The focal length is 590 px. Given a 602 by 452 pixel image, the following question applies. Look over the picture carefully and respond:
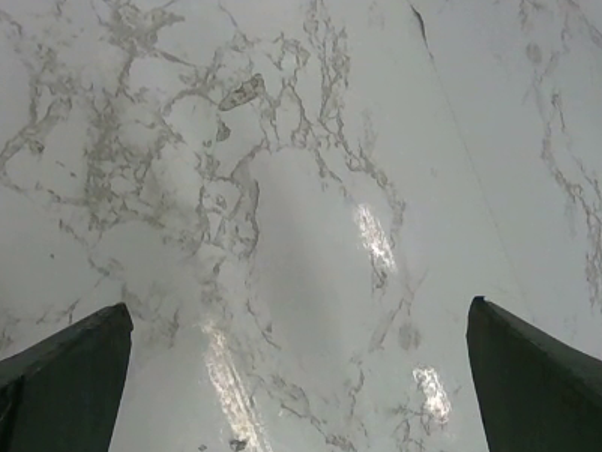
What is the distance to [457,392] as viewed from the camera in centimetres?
28.2

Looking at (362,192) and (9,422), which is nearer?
(9,422)

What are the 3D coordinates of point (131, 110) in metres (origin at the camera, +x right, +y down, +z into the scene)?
(-0.067, -0.046, 0.235)

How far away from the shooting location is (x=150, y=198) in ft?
0.762

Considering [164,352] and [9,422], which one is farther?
[164,352]

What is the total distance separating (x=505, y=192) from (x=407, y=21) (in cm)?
10.5

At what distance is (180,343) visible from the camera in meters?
0.227

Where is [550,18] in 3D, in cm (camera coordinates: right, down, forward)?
(15.4, -12.8, 36.5)

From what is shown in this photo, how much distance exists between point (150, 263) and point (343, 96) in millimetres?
122

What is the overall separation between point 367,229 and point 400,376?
7.0 cm

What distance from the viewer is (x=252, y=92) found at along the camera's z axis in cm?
26.1

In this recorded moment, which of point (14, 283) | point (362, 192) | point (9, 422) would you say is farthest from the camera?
point (362, 192)

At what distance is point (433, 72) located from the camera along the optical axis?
313 mm

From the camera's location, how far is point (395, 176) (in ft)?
0.947

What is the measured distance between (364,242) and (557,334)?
0.433ft

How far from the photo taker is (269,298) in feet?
0.811

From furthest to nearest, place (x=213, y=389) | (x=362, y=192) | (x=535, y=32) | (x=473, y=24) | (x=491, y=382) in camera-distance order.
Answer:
(x=535, y=32), (x=473, y=24), (x=362, y=192), (x=213, y=389), (x=491, y=382)

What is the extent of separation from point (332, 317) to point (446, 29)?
174 mm

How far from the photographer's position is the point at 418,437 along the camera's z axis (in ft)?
0.878

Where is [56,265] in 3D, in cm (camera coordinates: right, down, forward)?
(-8.8, 1.4, 21.2)

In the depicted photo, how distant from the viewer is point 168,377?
8.76 inches

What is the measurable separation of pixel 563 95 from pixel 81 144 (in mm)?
282

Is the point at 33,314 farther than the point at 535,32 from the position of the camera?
No
